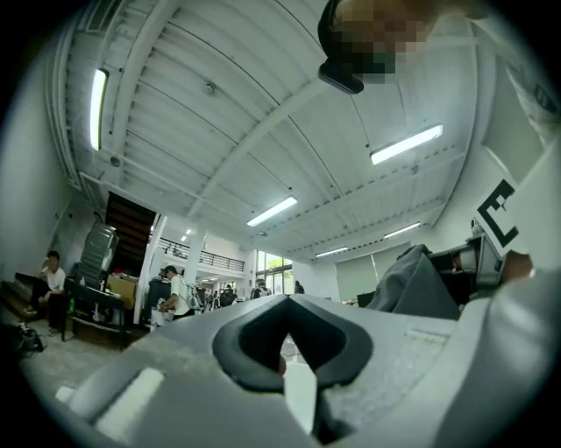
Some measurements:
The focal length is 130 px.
camera-to-spot at pixel (x=252, y=206) distance (m):
2.64
the spot at pixel (x=351, y=207) camera depth (m):
2.82
more distant of the spot at pixel (x=326, y=178) / the spot at pixel (x=320, y=263):
spot at pixel (x=320, y=263)
the spot at pixel (x=376, y=201) distance from lens (m):
2.63
camera-to-spot at pixel (x=353, y=143) distance (m):
1.52
the spot at pixel (x=249, y=178) camera range (m):
2.02
straight-line distance the spot at pixel (x=351, y=207) to the spot at pixel (x=320, y=263) (m):
3.20
